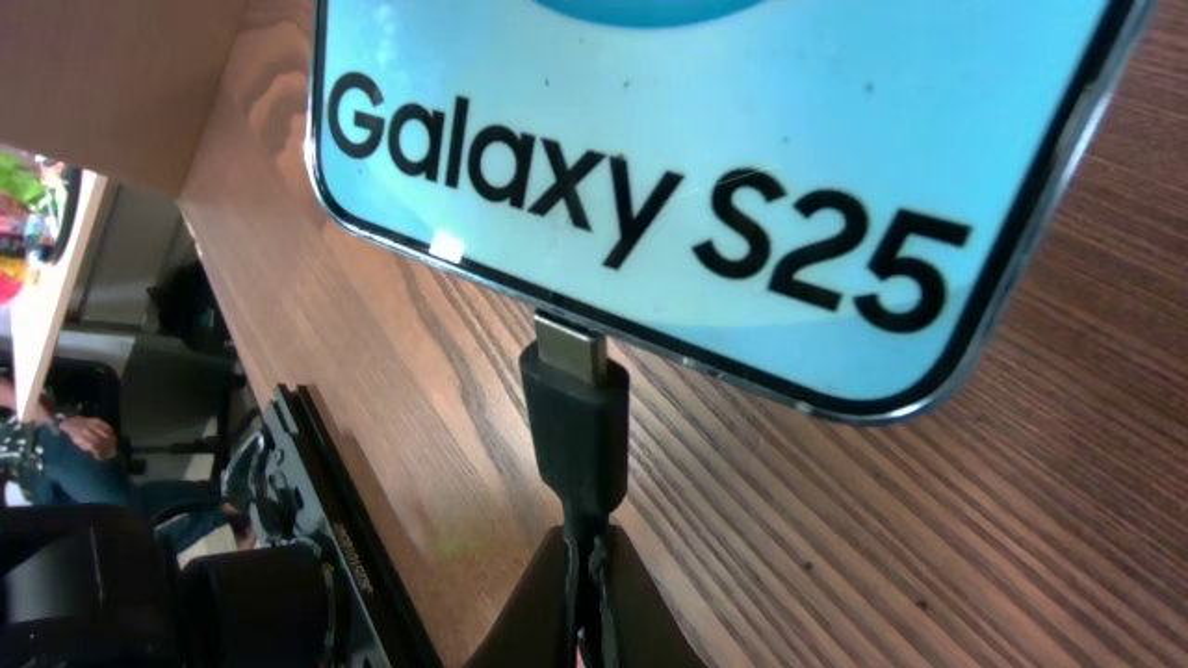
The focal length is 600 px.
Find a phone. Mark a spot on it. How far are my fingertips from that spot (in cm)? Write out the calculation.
Where the fingertips would meet: pixel (587, 553), depth ~ 9.5 cm
Phone: pixel (752, 177), depth ~ 4.7 cm
Forward = object depth - fingertip depth = 4.7 - 9.5 = -4.8 cm
Right of the fingertips ~ 1.3 cm
Down from the fingertips ~ -4.7 cm
Straight-line distance = sqrt(forward**2 + right**2 + down**2) = sqrt((-4.8)**2 + 1.3**2 + (-4.7)**2) = 6.8 cm
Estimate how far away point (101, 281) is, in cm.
180.3
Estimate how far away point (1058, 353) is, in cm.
15.1
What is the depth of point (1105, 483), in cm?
14.3
